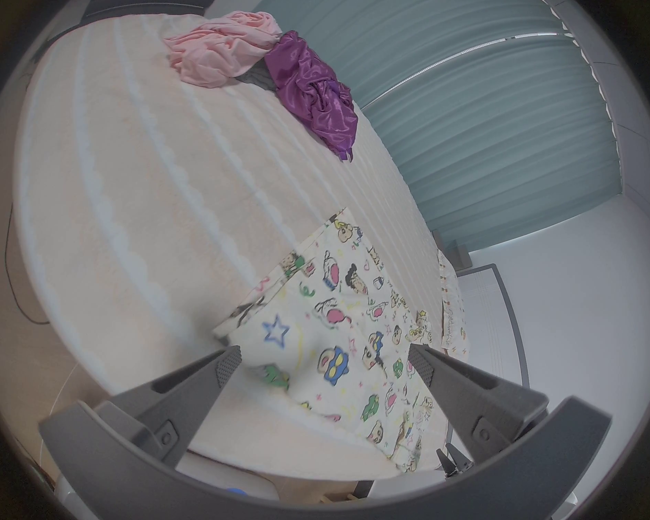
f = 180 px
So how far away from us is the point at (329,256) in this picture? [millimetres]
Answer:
265 mm from the camera.
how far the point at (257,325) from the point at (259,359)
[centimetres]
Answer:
About 2.8 cm.
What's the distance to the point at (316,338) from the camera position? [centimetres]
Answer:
Close to 16.3 cm.
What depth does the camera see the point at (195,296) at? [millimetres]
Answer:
The point at (195,296) sits about 124 mm away.
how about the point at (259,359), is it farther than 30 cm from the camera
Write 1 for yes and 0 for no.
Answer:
0
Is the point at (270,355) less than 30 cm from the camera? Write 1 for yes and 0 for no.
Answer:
1
